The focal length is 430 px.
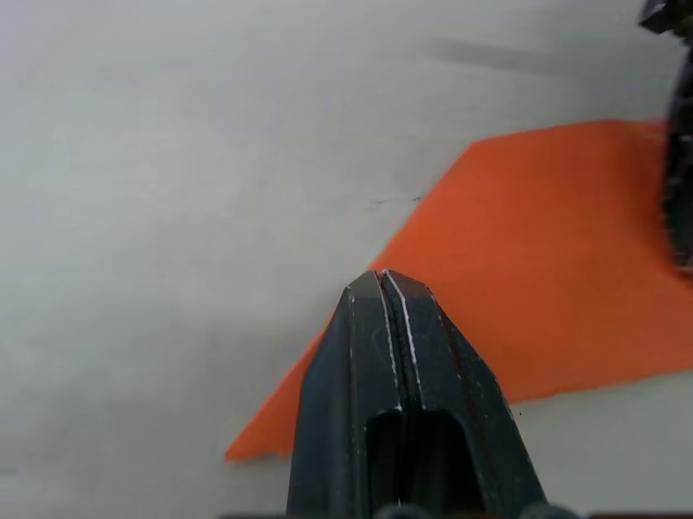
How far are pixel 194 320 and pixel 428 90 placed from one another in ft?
0.35

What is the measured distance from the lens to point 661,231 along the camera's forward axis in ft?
0.34

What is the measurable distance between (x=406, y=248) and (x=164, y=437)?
0.07m

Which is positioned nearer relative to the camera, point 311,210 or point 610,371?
point 610,371

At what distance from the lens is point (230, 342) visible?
3.98 inches

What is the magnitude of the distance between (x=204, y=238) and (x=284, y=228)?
0.02 metres

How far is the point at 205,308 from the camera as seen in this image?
10.6 centimetres

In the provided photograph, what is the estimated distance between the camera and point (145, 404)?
3.74 inches

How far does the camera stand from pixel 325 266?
0.369 ft

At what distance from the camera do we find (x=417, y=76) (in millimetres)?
149

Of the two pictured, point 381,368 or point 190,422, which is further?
point 190,422

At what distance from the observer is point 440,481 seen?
0.06 meters

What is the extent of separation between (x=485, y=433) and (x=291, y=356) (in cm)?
5.2

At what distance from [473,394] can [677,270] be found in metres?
0.07

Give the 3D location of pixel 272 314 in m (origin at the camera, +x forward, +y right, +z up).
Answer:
(0.105, -0.018, -0.014)

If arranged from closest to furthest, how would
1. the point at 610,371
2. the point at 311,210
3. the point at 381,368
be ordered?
1. the point at 381,368
2. the point at 610,371
3. the point at 311,210

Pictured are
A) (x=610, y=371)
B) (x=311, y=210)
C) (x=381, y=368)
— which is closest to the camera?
(x=381, y=368)

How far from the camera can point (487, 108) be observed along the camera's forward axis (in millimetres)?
138

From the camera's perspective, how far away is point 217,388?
95 millimetres

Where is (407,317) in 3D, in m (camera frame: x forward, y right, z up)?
(0.070, 0.010, -0.010)

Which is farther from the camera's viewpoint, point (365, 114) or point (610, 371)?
point (365, 114)

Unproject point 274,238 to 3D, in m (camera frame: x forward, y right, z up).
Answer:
(0.118, -0.020, 0.006)

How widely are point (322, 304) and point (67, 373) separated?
0.06 metres
